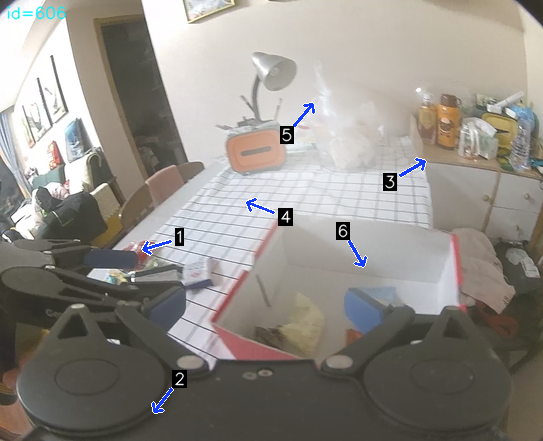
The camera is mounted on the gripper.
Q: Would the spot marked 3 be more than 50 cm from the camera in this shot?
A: yes
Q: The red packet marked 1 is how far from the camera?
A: 57.4 cm
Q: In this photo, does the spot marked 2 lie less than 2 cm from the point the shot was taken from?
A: no
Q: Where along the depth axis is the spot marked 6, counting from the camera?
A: 39.3 cm
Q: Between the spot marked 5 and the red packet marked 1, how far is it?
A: 61.9 cm
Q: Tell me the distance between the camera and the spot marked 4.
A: 69.6 cm
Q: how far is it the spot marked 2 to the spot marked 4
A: 66.9 cm
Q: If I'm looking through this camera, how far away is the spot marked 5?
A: 67.5 cm
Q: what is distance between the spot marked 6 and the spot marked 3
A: 50.8 cm
